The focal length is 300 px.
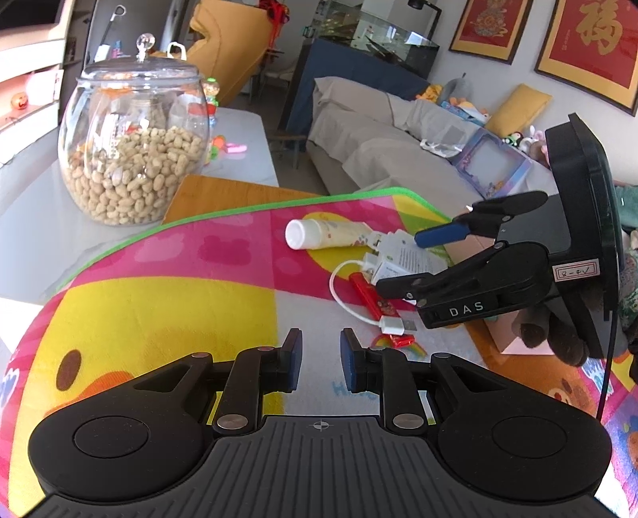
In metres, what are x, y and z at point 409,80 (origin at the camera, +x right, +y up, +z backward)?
(0.707, 1.450, -1.953)

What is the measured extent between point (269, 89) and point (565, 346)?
430.5cm

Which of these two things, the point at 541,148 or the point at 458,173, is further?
the point at 458,173

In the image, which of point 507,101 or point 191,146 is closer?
point 191,146

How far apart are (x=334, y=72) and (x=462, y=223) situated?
209.0 centimetres

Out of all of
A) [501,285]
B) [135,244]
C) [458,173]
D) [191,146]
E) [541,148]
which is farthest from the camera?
[458,173]

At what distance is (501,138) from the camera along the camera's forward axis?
1.225 meters

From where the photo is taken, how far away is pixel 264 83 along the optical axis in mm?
3462

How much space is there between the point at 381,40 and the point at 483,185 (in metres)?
1.681

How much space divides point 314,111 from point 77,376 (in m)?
2.148

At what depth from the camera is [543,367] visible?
0.260 m

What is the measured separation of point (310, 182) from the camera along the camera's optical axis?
5.675ft

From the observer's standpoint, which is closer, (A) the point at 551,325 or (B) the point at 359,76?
(A) the point at 551,325

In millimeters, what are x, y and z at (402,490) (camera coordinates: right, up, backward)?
(14, -40, -40)

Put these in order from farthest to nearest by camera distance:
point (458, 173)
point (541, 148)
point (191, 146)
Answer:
1. point (458, 173)
2. point (541, 148)
3. point (191, 146)

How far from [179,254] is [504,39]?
2.234 meters

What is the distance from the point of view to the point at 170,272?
0.683ft

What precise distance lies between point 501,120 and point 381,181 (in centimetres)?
91.4

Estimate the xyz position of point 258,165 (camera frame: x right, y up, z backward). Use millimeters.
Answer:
(-162, 259, -747)

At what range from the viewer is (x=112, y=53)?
209.5 centimetres

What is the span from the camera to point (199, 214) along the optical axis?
0.931 ft

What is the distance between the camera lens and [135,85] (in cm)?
30.9

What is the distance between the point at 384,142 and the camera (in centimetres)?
122.2
